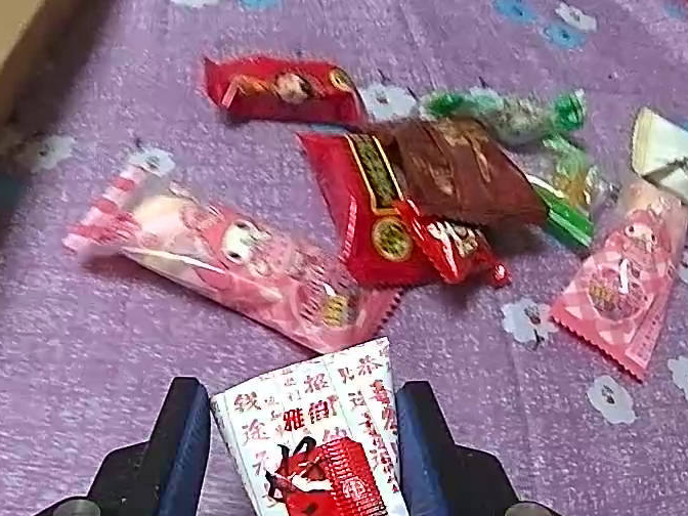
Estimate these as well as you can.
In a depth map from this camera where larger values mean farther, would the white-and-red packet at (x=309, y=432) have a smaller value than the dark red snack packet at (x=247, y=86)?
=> yes
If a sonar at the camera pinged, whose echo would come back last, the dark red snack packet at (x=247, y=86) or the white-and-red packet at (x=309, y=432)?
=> the dark red snack packet
